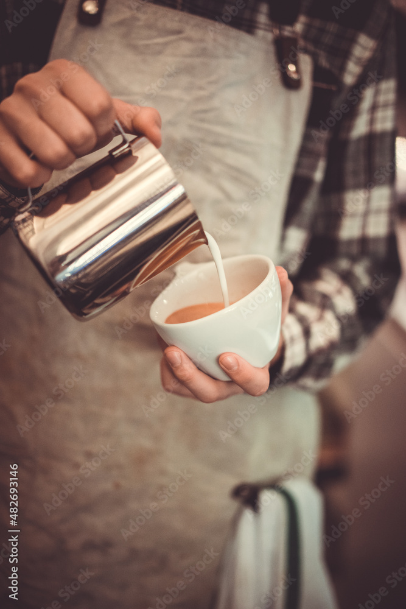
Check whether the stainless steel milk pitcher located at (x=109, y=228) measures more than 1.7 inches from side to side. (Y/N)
Y.
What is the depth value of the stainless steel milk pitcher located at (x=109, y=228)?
255 millimeters.
